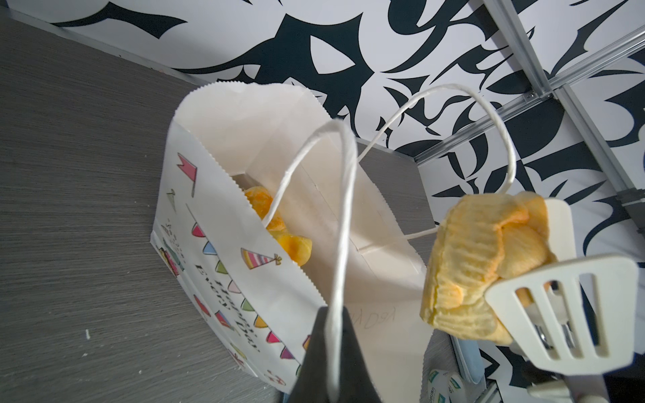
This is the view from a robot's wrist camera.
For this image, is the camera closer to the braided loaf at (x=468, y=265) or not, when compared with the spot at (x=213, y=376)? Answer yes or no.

yes

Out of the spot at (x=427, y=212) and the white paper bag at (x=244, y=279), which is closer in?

white paper bag at (x=244, y=279)

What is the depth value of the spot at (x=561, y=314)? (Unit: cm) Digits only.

12.8

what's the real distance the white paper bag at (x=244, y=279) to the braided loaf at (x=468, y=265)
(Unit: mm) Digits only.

134

